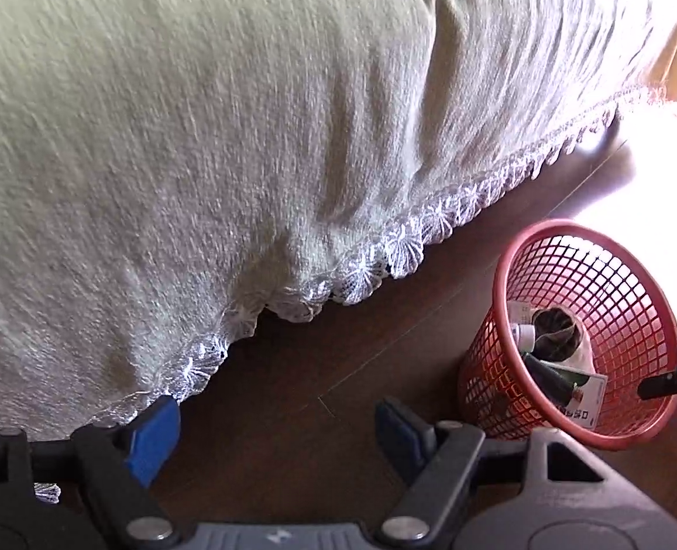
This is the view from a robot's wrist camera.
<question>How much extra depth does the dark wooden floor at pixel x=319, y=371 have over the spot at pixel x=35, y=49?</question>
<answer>36.3cm</answer>
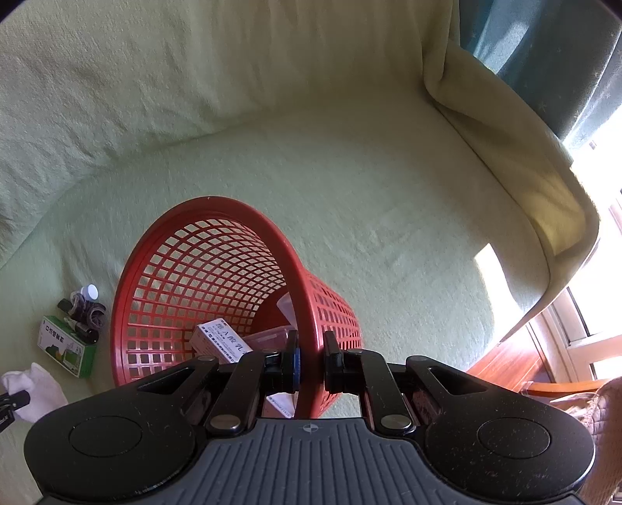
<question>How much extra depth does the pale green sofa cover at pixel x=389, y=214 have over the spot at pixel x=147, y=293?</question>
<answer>23.4cm</answer>
